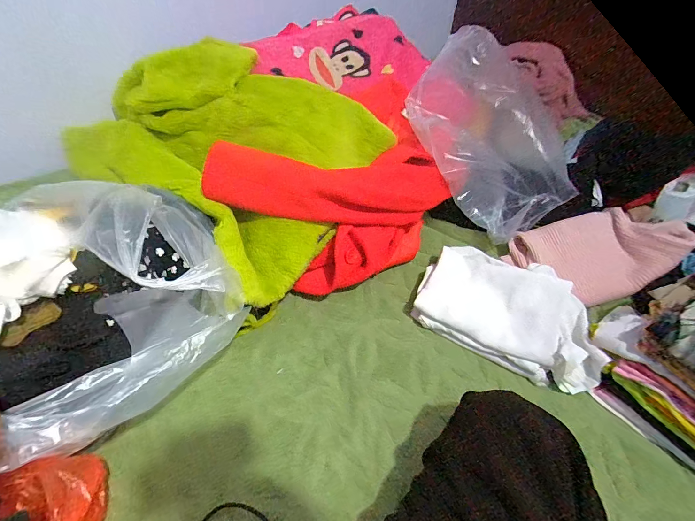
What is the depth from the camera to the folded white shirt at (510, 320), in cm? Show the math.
Edges: (427, 267), (610, 360)
Physical size parallel to the image plane ≈ 38.2 cm
Size in the image = √((610 - 427)² + (360 - 267)²) = 205 px
Focal length ≈ 320 px
Distance from the camera = focal length × physical size / size in the image = 320 × 38.2 / 205 = 59.6 cm
